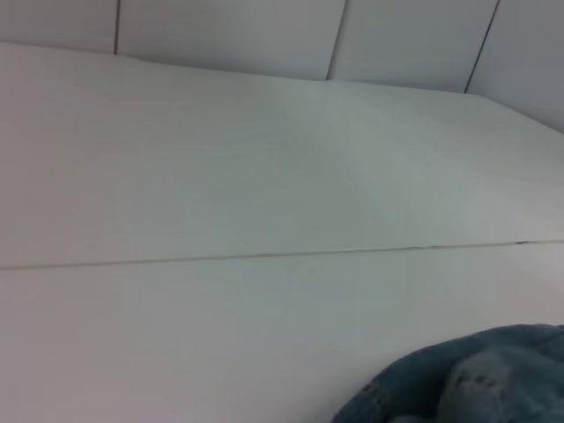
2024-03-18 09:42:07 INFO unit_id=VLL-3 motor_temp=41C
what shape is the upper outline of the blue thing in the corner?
Its upper outline is a rounded curve.
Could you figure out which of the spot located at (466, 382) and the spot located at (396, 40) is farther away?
The spot located at (396, 40)
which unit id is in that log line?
VLL-3
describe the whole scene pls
Most of the view is a smooth, pale surface split by a thin, nearly horizontal seam. Light panels with dark gaps between them run along the top edge. A crumpled blue item that looks like denim pokes in at the lower right.
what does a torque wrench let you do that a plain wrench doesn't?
It lets you tighten a fastener to a set torque.
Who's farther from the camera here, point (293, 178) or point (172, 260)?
Point (293, 178)
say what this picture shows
A plain whitish surface with a thin seam across it, pale panels along the top, and a bunched blue, denim-like item at the bottom right.
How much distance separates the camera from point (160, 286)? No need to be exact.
37 cm
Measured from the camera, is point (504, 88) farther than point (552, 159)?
Yes
